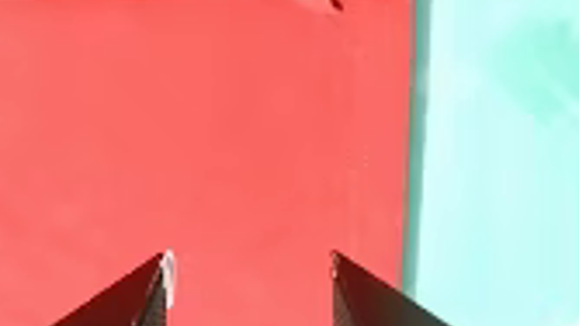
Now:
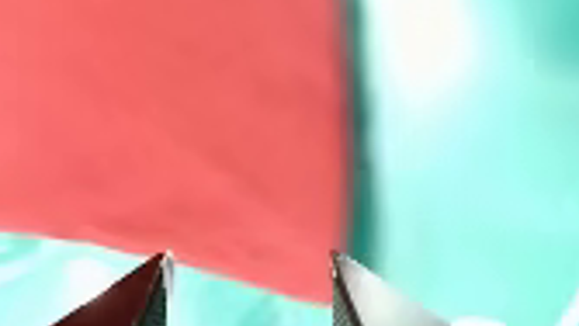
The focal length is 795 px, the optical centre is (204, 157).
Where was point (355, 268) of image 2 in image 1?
on the gripper
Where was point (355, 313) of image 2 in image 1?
on the gripper
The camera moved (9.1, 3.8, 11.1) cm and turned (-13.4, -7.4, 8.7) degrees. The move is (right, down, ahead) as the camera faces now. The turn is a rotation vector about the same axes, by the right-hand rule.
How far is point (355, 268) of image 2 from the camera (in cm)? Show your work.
Same point in image 1: it moves with the camera, so can't triangulate
Depth by eye ≈ 15.9 cm
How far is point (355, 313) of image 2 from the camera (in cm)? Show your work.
Same point in image 1: it moves with the camera, so can't triangulate
Depth by eye ≈ 14.0 cm
